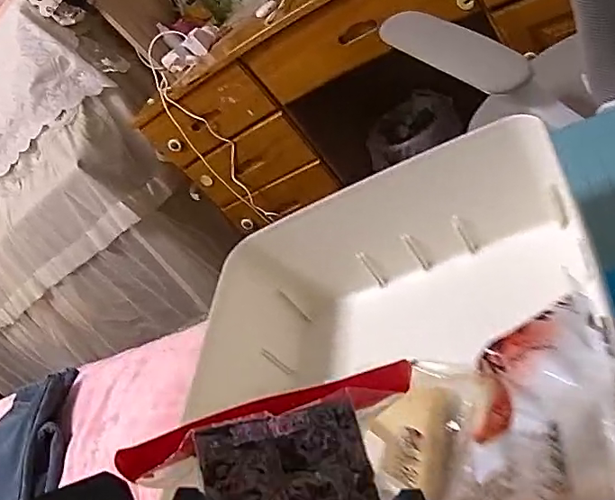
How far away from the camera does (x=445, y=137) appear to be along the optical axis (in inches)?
57.63

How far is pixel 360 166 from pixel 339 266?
1.072 meters

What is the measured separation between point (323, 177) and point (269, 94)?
25.3 centimetres

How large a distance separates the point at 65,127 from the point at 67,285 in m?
0.515

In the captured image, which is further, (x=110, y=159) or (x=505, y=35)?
(x=110, y=159)

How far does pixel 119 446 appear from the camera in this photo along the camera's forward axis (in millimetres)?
746

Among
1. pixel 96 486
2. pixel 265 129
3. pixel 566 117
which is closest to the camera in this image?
pixel 96 486

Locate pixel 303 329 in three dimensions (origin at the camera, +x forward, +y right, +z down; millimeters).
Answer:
(437, -3, 63)

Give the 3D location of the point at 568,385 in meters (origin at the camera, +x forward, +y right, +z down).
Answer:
(0.195, 0.104, 0.049)

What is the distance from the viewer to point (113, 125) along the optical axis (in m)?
1.392

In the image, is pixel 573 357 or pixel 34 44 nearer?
pixel 573 357

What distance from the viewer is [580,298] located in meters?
0.236

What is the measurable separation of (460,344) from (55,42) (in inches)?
53.34

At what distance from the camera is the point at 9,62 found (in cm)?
132.1

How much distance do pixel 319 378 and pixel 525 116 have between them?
230mm

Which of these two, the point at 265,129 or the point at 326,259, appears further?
the point at 265,129

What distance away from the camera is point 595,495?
150 mm

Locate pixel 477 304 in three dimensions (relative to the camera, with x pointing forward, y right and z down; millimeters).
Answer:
(350, 112, 34)

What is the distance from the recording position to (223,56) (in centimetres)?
116.2

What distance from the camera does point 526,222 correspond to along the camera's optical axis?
0.359m

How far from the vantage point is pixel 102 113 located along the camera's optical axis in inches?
54.40

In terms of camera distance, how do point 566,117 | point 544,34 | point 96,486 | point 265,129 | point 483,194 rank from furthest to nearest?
point 265,129 > point 544,34 > point 566,117 > point 483,194 > point 96,486

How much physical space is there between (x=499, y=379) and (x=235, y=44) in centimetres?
108.8
